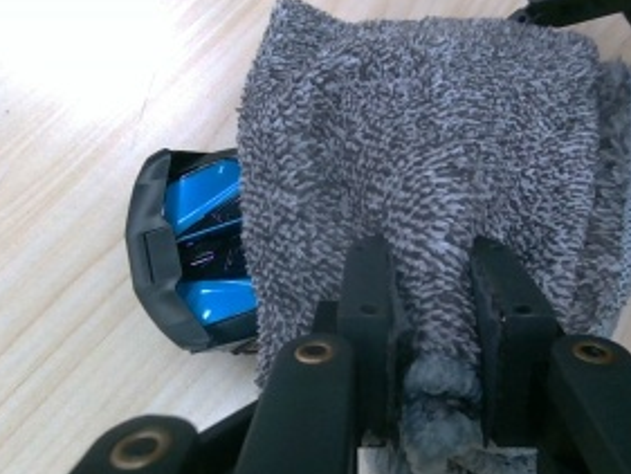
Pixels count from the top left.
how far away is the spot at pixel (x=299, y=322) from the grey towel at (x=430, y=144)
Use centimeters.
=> 5.4 centimeters
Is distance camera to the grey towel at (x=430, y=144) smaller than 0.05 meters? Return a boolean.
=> false
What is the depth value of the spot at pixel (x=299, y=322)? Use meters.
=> 0.121 meters
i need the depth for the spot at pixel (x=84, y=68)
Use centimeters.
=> 23.0 centimeters
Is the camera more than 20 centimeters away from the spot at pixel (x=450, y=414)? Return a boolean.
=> false
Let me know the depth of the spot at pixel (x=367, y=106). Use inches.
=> 5.1 inches
